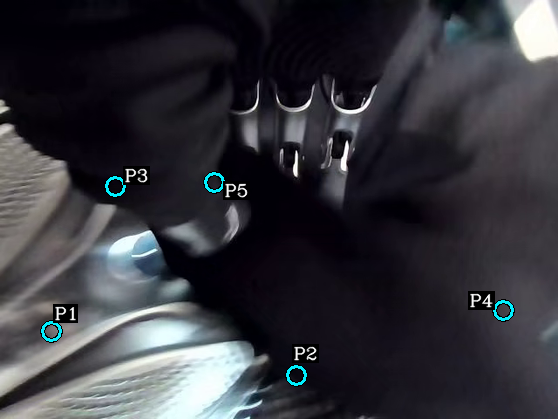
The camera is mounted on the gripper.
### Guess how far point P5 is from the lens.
about 77 millimetres

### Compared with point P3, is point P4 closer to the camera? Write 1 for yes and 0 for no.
0

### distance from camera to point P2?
about 95 millimetres

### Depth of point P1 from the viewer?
about 131 millimetres

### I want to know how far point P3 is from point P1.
about 113 millimetres

